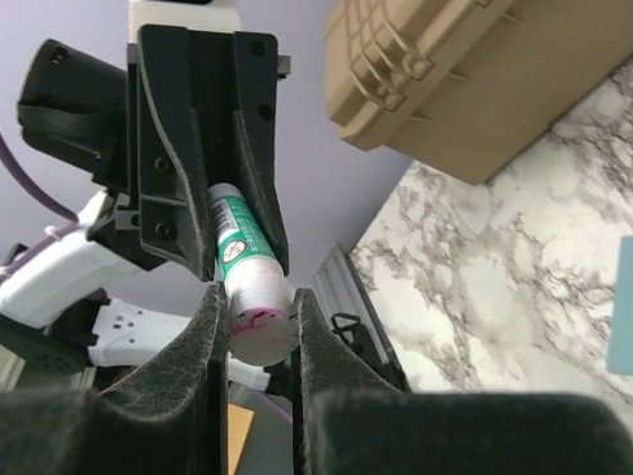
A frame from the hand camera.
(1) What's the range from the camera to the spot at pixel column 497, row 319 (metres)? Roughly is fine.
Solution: Approximately 0.51 meters
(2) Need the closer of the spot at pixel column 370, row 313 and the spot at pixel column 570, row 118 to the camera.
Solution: The spot at pixel column 570, row 118
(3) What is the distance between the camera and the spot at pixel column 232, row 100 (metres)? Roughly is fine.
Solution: Approximately 0.23 meters
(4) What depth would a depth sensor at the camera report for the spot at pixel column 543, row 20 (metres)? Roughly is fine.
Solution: Approximately 0.44 meters
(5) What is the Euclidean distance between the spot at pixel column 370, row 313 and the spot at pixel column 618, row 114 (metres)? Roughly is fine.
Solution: Approximately 0.37 meters
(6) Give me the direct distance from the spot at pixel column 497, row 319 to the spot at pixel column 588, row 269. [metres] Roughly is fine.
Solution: Approximately 0.10 meters
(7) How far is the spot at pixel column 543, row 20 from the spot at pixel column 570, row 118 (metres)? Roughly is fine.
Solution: Approximately 0.12 meters
